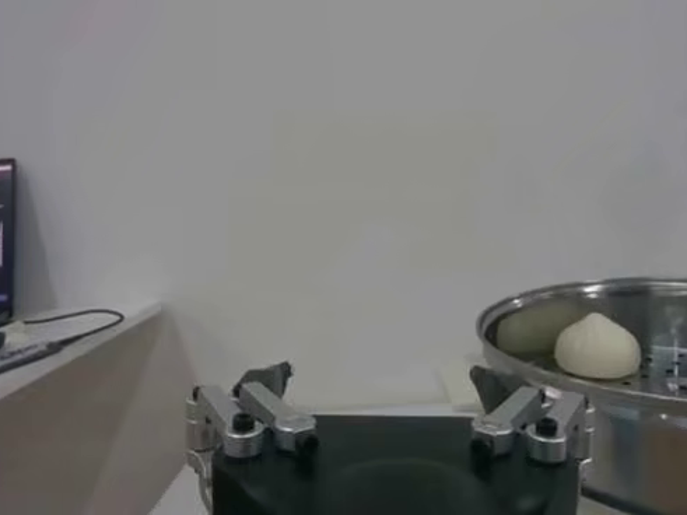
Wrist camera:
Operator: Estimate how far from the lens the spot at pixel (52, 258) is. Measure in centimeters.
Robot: 77.6 cm
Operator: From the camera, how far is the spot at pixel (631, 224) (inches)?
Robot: 25.1 in
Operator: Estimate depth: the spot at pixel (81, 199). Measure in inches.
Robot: 30.0 in
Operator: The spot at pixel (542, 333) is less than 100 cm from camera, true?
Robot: yes
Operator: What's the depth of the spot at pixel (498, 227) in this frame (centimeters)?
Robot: 67.6 cm
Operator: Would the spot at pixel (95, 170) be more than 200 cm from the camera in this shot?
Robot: no
